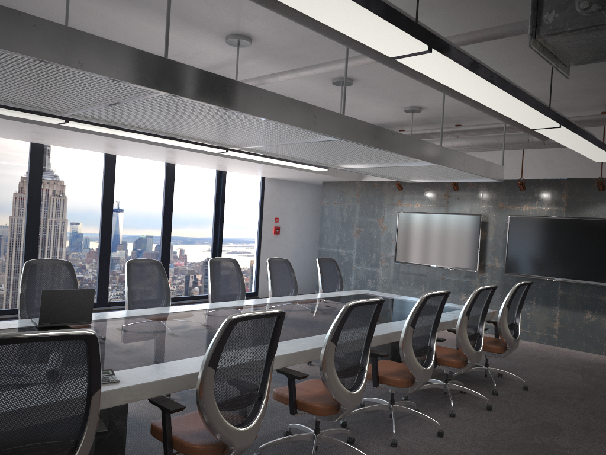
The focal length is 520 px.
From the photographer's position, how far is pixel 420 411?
15.4ft

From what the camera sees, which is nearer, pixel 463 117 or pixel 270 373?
pixel 270 373

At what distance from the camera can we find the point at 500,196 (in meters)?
8.57

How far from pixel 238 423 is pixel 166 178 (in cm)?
721

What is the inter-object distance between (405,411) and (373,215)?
6.24 meters

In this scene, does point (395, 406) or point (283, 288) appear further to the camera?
point (283, 288)

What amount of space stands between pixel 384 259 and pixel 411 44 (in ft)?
25.8

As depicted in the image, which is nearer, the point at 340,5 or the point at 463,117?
the point at 340,5

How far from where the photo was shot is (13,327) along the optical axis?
12.2ft

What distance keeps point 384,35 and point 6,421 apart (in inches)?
86.4

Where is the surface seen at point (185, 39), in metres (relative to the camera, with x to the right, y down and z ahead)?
(-1.16, -1.85, 5.18)

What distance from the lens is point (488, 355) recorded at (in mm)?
5642

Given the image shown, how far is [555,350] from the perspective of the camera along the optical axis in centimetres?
764

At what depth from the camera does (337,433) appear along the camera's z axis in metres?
4.07

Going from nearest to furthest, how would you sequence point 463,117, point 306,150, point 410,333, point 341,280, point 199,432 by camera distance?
1. point 199,432
2. point 410,333
3. point 306,150
4. point 341,280
5. point 463,117

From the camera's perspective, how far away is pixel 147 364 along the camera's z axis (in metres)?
3.03

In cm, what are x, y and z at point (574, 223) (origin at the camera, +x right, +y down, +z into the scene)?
(398, -7, 770)

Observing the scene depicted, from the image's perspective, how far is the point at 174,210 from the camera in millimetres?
9573

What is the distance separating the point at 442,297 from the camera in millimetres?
4208

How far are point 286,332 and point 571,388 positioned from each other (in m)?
3.57

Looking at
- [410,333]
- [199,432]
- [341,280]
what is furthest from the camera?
[341,280]

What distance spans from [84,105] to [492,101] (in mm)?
2668

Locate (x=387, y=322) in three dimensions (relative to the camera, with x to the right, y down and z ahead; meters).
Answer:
(0.78, 0.88, 4.86)
